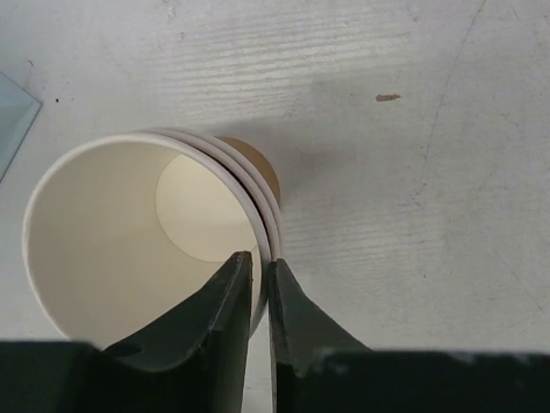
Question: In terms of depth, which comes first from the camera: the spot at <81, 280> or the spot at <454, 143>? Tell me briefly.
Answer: The spot at <81, 280>, I think.

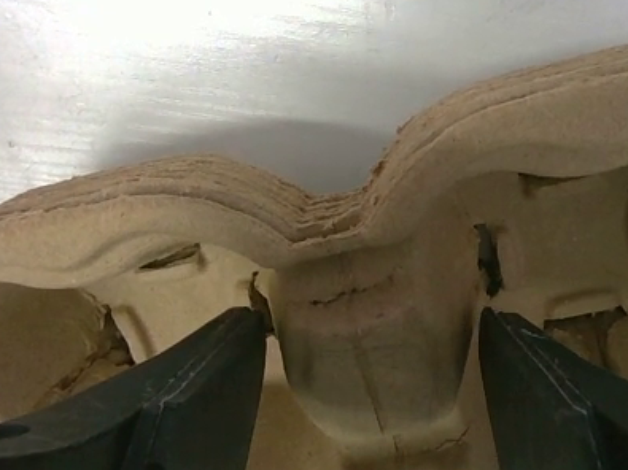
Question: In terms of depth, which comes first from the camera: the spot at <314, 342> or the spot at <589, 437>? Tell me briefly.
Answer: The spot at <589, 437>, I think.

